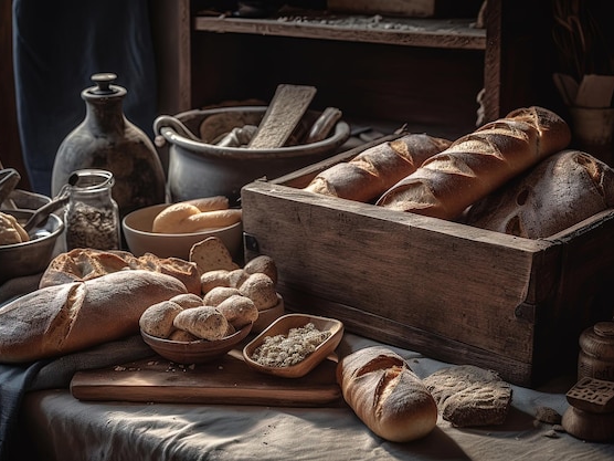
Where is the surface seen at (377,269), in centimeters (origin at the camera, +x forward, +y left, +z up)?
(149, -11, -6)

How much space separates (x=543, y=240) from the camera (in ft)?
4.37

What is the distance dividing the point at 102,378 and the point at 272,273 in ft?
1.14

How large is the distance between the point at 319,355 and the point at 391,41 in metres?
0.75

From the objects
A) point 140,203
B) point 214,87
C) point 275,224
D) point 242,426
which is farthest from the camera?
point 214,87

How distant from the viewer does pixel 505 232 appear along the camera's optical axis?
148 cm

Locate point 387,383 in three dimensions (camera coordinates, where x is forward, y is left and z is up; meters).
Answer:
(1.24, -0.10, -0.20)

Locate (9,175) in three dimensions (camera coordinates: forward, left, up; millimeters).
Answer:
(1804, 558, 104)

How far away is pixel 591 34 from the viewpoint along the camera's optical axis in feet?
6.01

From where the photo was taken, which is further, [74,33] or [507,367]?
[74,33]

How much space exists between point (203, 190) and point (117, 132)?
0.71ft

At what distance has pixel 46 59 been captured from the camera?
2.36 m

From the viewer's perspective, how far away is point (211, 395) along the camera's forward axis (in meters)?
1.32

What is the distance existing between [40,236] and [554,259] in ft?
2.98

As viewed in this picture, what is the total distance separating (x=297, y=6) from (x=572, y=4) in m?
0.80

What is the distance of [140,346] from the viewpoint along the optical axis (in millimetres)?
1412

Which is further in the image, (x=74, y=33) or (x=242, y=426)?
(x=74, y=33)

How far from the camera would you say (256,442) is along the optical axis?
3.95 feet

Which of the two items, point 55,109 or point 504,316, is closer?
point 504,316

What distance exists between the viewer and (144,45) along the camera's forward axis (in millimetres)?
2346

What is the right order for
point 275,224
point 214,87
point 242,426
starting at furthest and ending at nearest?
1. point 214,87
2. point 275,224
3. point 242,426

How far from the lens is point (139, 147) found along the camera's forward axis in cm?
195

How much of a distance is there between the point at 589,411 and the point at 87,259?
32.5 inches
